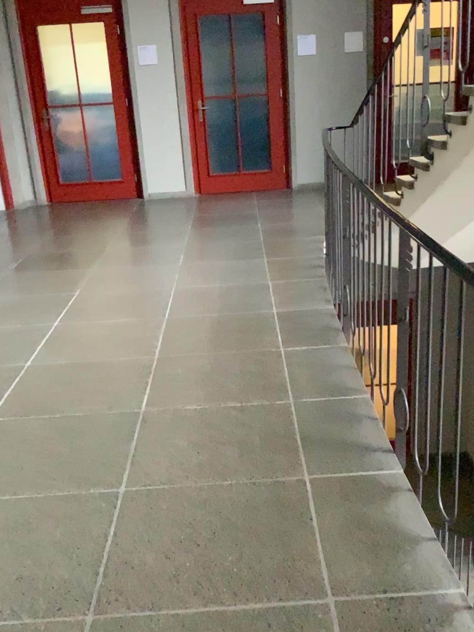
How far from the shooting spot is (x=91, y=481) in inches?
109

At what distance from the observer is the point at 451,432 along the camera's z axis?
2.18 m

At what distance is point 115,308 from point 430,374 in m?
2.87

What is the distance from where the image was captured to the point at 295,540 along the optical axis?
2357mm

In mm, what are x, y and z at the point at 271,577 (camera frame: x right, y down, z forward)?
(104, 793, 2181)

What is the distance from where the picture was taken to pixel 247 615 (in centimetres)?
203

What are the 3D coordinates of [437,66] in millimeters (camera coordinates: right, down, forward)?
(1163, -1447, 4269)

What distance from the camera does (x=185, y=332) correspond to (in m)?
4.32

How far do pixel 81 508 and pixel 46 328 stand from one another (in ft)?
6.88

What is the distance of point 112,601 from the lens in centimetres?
212

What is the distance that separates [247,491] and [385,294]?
98 cm

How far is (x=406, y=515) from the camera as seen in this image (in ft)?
8.03

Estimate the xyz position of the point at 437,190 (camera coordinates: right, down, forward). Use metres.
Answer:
(1.29, -0.80, 4.69)

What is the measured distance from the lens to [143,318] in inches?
181

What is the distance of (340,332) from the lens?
4.09 meters

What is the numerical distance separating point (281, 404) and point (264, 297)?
1.62 meters

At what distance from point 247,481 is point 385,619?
86cm
